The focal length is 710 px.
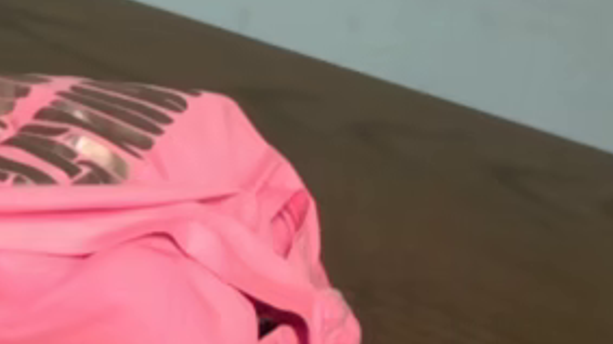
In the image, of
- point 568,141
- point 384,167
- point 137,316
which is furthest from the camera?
point 568,141

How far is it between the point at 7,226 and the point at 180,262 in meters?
0.074

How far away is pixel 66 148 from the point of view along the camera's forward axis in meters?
0.341

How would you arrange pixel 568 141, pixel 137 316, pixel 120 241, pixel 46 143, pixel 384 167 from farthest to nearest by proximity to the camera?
pixel 568 141 → pixel 384 167 → pixel 46 143 → pixel 120 241 → pixel 137 316

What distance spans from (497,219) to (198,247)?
0.858 ft

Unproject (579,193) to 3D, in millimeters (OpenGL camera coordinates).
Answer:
(214, -17, -557)

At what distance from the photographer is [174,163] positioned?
1.195ft

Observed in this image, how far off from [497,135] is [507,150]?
0.023 metres

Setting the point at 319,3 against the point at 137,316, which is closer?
the point at 137,316

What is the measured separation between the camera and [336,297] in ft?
1.113

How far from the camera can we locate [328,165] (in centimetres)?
47.7

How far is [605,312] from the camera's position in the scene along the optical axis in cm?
43.6

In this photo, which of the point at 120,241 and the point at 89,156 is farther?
the point at 89,156

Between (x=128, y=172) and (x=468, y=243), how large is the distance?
22.3 cm

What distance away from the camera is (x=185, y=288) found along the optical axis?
0.927 feet

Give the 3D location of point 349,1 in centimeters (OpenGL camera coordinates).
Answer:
(3.6, 14.3, -58.4)

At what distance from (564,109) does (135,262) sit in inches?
17.88

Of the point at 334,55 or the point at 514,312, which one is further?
the point at 334,55

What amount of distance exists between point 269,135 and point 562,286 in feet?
0.701

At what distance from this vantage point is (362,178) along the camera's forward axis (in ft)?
1.566

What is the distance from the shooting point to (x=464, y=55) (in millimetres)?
601

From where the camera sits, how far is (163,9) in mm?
600

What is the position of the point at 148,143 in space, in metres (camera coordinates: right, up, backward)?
(-0.082, 0.015, -0.364)
